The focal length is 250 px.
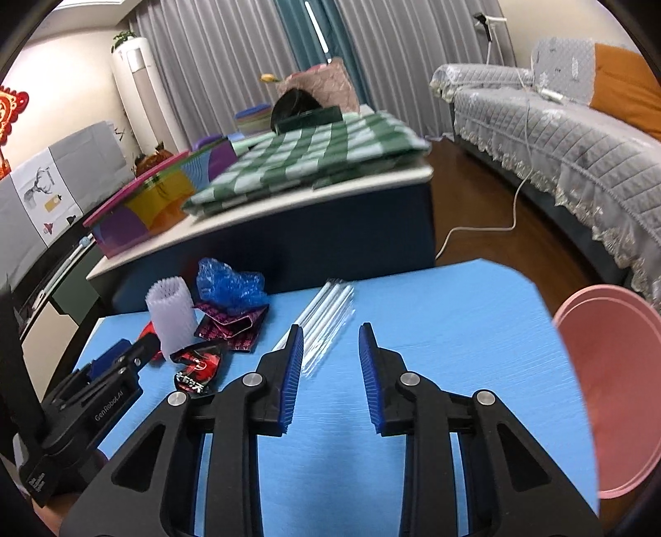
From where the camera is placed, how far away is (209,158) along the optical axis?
1.159 feet

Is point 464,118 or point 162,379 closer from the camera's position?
point 162,379

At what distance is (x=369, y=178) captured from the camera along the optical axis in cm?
20.3

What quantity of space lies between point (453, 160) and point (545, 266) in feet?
3.18

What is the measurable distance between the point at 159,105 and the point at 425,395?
2192 mm

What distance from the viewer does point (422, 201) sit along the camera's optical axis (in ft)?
0.66

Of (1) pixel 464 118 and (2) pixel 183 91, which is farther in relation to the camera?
(2) pixel 183 91

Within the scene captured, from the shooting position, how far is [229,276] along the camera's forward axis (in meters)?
0.23

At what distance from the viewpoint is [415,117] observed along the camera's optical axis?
64.97 inches

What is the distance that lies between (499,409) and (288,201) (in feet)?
0.69

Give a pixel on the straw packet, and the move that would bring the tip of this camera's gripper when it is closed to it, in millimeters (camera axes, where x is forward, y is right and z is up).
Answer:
(326, 314), offset (99, -4, -2)

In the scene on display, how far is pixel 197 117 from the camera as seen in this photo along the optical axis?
5.539 ft

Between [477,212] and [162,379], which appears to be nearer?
[162,379]

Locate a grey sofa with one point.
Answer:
(578, 157)

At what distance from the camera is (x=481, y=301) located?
0.637 feet

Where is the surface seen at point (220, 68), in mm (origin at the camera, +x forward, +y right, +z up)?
(1417, -886, 1647)

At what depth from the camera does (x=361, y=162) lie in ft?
0.67

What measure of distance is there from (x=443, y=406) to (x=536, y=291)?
20.2 centimetres

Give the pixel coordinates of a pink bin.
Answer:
[612,388]

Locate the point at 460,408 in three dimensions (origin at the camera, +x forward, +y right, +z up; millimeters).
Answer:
(65, 42, -44)
